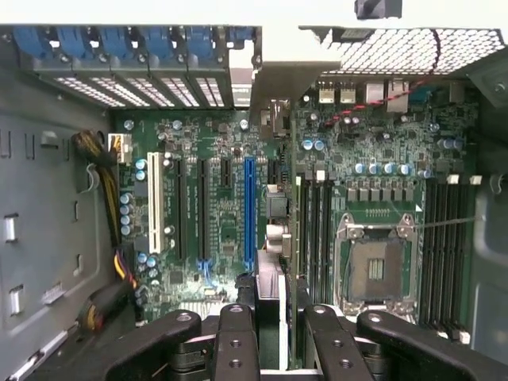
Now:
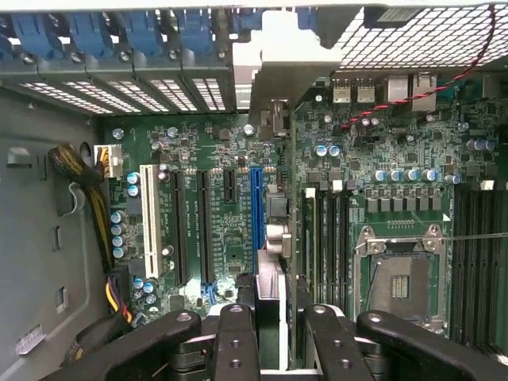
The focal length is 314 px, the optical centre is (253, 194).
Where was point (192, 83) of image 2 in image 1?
[196, 82]
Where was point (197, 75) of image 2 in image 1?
[200, 75]
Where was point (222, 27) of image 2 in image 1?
[221, 37]
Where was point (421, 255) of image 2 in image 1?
[395, 241]
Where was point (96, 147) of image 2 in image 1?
[110, 135]
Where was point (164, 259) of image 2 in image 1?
[166, 237]
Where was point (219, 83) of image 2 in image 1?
[218, 83]
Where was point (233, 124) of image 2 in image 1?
[231, 119]
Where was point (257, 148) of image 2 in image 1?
[251, 141]
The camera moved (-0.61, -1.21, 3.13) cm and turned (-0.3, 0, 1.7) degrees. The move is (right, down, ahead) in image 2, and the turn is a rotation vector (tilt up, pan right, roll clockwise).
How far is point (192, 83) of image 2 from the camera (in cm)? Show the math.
In image 1: (196, 82)
Lens distortion: small
Corrected for the turn = (196, 82) rotated by (0.3, 0, -1.7) degrees = (193, 82)
Parallax in x = 193 - 192 = 1 px, too small to triangulate
Estimated depth ≈ 15.6 cm
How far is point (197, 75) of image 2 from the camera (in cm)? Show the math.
In image 1: (200, 75)
Lens distortion: small
Corrected for the turn = (200, 75) rotated by (0.3, 0, -1.7) degrees = (196, 75)
Parallax in x = 196 - 197 = -1 px, too small to triangulate
Estimated depth ≈ 14.1 cm
